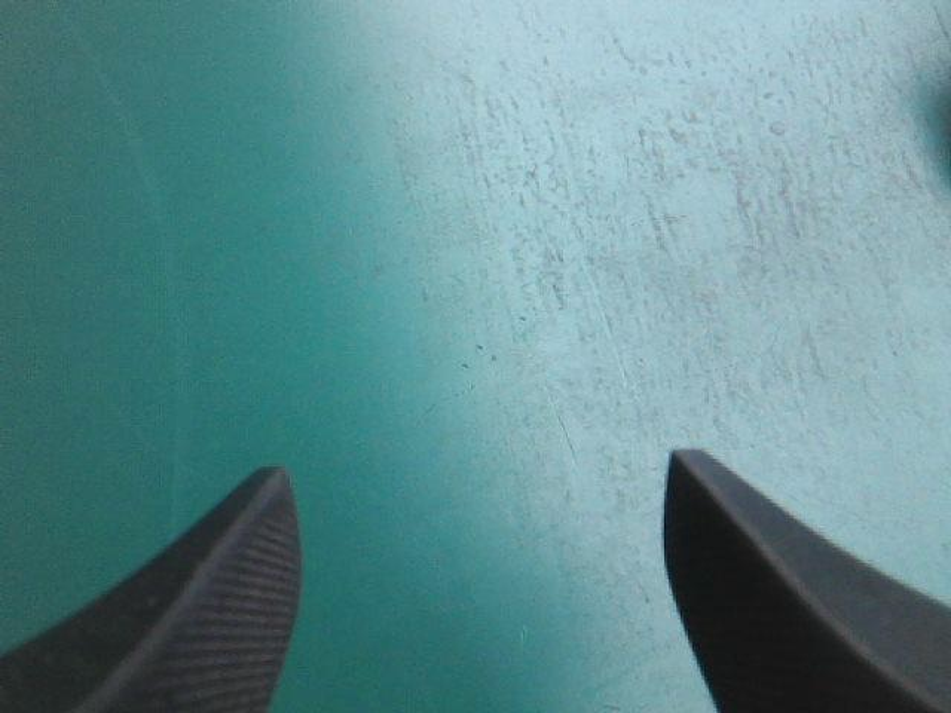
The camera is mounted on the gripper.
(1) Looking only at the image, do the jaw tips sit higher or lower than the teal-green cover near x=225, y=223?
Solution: lower
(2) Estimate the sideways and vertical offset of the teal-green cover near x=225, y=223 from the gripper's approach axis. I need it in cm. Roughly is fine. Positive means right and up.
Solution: [-15, -3]
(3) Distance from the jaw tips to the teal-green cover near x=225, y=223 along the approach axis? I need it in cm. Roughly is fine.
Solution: 35
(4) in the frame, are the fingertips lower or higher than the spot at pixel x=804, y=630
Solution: higher
